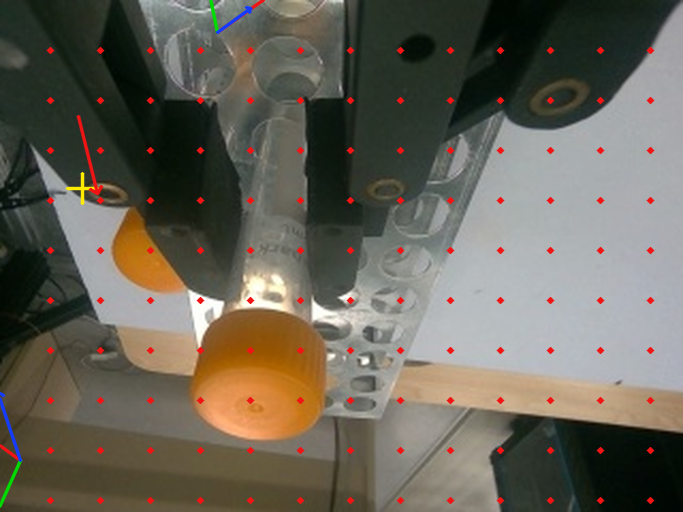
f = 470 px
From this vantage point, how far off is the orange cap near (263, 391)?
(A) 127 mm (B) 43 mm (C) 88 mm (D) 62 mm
(D) 62 mm
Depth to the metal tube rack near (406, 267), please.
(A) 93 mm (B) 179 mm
(B) 179 mm
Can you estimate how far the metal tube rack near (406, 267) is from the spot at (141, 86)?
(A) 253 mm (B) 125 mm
(B) 125 mm
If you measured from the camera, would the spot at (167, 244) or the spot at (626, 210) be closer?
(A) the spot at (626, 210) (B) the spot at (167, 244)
(B) the spot at (167, 244)
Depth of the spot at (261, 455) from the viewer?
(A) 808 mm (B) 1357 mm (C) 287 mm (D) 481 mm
(B) 1357 mm
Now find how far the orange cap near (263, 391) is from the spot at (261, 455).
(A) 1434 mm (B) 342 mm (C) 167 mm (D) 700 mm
(A) 1434 mm
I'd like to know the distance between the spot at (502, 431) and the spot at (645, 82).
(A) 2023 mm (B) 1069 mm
(A) 2023 mm
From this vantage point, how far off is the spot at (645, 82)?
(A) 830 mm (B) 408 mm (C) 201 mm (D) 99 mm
(C) 201 mm
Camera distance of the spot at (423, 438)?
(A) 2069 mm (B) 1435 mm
(A) 2069 mm
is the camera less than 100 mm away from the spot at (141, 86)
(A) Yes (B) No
(A) Yes
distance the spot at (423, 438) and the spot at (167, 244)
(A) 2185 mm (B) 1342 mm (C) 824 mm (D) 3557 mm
(A) 2185 mm
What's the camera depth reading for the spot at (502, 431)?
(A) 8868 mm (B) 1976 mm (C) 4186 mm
(B) 1976 mm
